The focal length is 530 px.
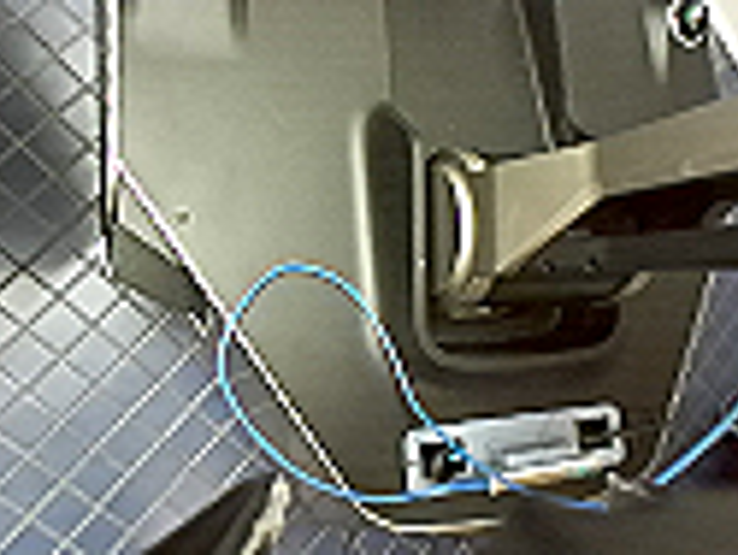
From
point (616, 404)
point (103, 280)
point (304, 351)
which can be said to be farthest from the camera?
point (103, 280)

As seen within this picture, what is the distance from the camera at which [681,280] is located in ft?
1.752

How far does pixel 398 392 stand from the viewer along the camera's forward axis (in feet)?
1.373

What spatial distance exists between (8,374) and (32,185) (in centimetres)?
22.3

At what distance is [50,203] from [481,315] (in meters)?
0.516

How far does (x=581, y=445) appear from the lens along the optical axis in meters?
0.471

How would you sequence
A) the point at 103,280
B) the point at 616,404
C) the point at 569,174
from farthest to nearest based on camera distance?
the point at 103,280 > the point at 616,404 > the point at 569,174

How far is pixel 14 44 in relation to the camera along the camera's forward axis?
61.5 cm

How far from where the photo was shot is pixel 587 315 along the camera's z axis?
1.654ft

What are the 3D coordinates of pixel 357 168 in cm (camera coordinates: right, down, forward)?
(-1.0, -8.9, 43.7)

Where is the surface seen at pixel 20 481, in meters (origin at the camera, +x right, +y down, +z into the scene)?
(-0.403, 0.236, 0.592)

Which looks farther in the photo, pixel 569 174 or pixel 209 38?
pixel 209 38

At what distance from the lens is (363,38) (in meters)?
0.462

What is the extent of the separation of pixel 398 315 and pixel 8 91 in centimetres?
54.6

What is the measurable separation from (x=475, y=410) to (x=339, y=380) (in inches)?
4.73

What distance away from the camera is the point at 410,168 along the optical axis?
41.5cm

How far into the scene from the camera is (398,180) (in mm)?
421

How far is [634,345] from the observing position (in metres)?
0.506

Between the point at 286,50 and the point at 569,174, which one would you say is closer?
the point at 569,174

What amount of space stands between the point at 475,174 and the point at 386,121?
104 mm

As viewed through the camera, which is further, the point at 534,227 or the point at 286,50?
the point at 286,50

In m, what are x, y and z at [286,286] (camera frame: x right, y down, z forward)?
(-0.063, 0.007, 0.400)

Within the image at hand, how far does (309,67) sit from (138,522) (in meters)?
0.564
